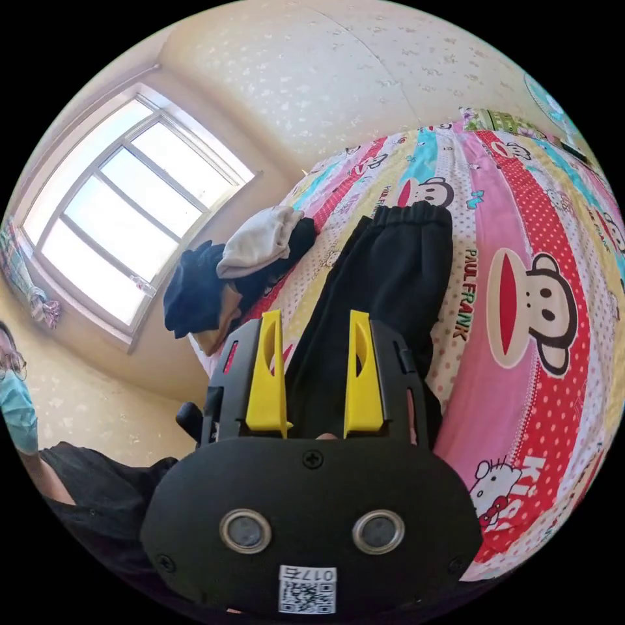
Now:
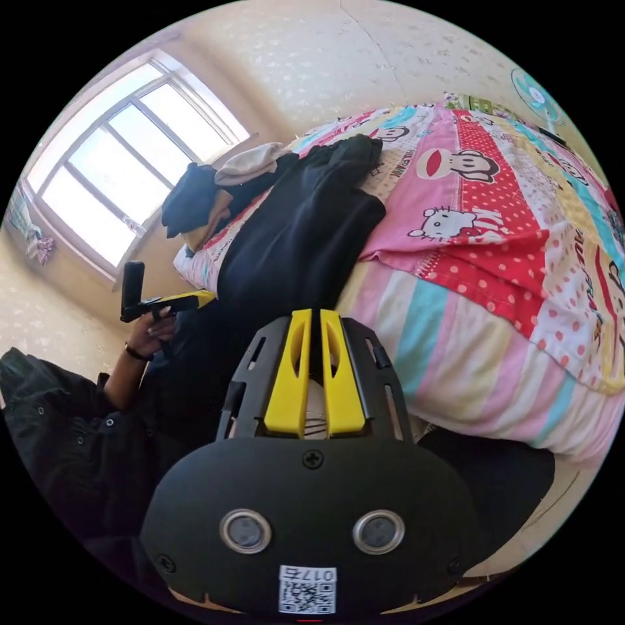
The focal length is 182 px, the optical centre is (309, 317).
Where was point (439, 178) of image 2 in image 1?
[517, 364]
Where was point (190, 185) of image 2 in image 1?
[189, 283]
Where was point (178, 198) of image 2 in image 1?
[178, 299]
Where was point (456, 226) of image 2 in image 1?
[497, 497]
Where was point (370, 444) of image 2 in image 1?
on the gripper
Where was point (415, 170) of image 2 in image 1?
[488, 328]
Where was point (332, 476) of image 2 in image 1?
on the gripper
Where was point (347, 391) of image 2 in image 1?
moved
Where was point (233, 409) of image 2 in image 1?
on the gripper
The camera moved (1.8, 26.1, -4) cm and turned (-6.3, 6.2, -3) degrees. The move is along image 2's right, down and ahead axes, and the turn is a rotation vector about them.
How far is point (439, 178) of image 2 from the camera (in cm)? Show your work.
Same point in image 1: (517, 364)
Lens distortion: too large to triangulate
Depth by eye ≈ 18.6 cm
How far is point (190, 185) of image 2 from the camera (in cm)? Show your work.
Same point in image 1: (189, 283)
Lens distortion: too large to triangulate
Depth by eye ≈ 39.9 cm
